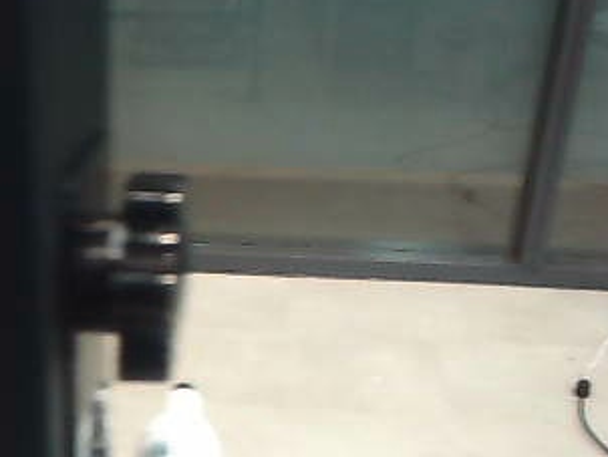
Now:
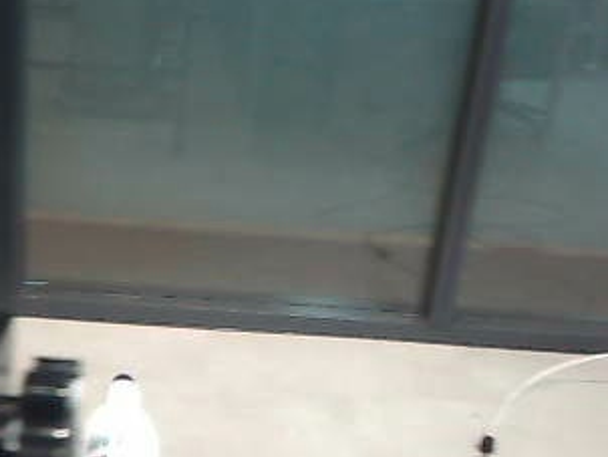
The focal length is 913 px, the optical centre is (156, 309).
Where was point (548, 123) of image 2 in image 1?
out of view
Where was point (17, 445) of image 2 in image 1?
[121, 253]
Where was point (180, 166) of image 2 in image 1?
[256, 113]
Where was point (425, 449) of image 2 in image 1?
[516, 396]
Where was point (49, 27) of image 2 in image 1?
out of view
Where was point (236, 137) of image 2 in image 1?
[313, 82]
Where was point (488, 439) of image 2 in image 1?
[583, 383]
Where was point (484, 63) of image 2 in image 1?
out of view
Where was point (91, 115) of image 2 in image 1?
[165, 65]
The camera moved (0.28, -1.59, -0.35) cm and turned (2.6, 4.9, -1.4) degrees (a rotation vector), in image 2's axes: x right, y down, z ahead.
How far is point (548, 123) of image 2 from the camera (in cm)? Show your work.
Same point in image 1: out of view, so can't triangulate
Estimated depth ~ 206.8 cm
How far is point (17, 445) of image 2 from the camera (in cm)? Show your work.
Same point in image 1: (121, 253)
Lens distortion: small
Corrected for the turn = (121, 253) rotated by (-2.6, -4.9, 1.4) degrees = (43, 292)
Shift in y = 292 - 445 = -153 px
Pixels from centre = 292 - 309 = -17 px
Depth = (focal length * move down - pixels from centre * move ahead) / shift = (913 * (-1.59) - (-17) * (-0.35)) / (-153) = (-1451.67 - 5.95) / (-153) = -1457.62 / (-153) = 9.5 cm
